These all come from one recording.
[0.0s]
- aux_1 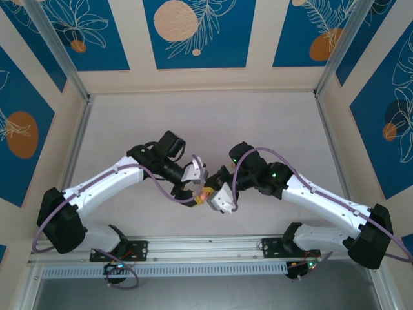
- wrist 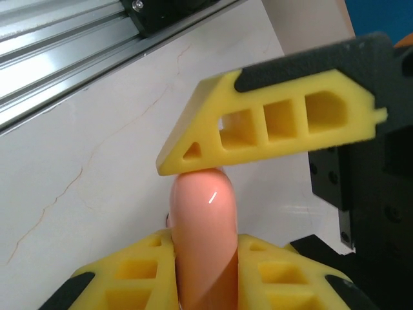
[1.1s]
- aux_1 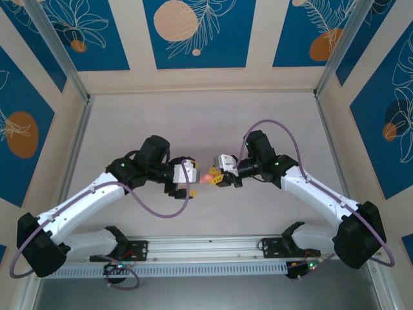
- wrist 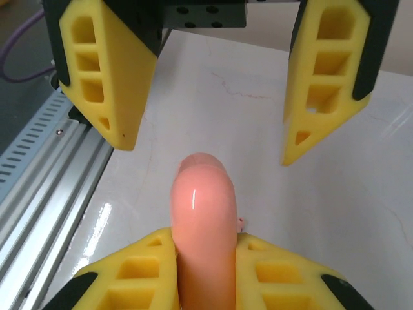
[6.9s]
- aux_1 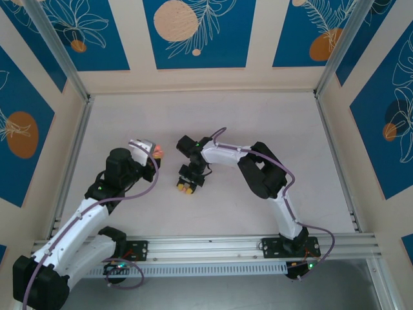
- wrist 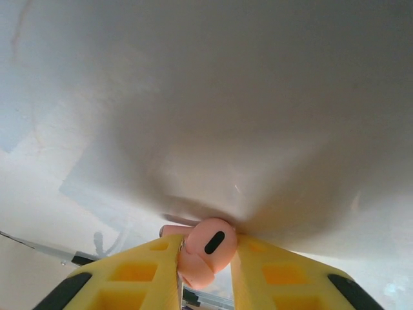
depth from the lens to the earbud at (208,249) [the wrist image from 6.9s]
roughly 7.5cm
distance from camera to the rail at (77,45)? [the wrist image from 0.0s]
roughly 26.3cm
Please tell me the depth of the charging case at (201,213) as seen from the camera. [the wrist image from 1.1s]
roughly 7.1cm
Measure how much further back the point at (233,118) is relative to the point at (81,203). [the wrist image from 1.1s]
roughly 12.8cm
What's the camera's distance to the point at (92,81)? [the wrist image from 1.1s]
roughly 10.6cm
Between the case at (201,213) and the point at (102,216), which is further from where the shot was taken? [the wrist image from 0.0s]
the point at (102,216)
